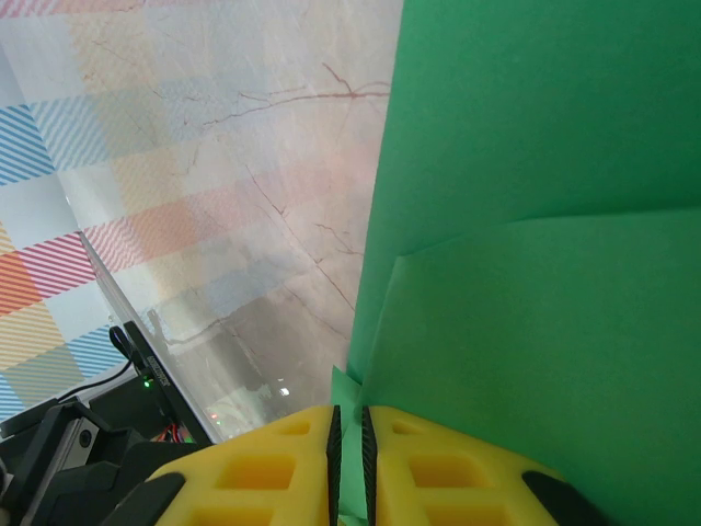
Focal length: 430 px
Which lies at the greater depth: the point at x=541, y=473 or the point at x=80, y=460?
Probably the point at x=80, y=460.
the point at x=602, y=478 vs the point at x=269, y=144, which is further away
The point at x=269, y=144 is more distant.
Find the distance between the point at x=362, y=282 and the camera. Use metres.
Estimated at 0.082 m.
How far is the point at x=383, y=260 located from the point at x=269, y=144 (metres)?
Looks like 0.038 m.
I want to know how far the point at x=383, y=260 is from the camera. Use metres.
Approximately 0.074 m.
Camera-to-point at x=219, y=482 range (metres)?
It's 0.063 m away.
